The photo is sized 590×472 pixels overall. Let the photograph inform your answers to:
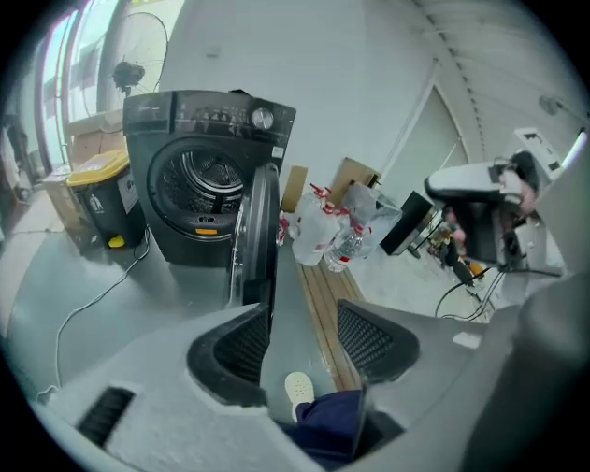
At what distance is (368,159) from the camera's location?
1.376 m

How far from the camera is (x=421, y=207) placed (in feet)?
5.192

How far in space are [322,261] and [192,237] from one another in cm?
105.5

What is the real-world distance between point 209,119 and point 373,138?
5.133 feet

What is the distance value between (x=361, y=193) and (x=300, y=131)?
34.14 inches

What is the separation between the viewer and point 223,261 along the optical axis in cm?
79.4

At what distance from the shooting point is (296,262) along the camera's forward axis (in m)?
1.169

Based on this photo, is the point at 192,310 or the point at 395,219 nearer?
the point at 192,310

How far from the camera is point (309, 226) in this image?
1.019 meters

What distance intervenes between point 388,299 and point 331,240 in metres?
1.120

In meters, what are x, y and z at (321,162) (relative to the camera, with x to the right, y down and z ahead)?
(0.257, -0.737, 1.297)

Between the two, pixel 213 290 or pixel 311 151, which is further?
pixel 311 151

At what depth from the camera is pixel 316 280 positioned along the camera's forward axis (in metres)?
1.108

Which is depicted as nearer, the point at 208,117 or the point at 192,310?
the point at 208,117

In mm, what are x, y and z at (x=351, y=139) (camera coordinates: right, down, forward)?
(550, -957, 1180)

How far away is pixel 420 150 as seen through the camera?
4.605 feet

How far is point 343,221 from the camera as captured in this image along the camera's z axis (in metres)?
1.304

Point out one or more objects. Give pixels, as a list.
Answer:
- white shoe (298, 393)
- dark trouser leg (328, 420)
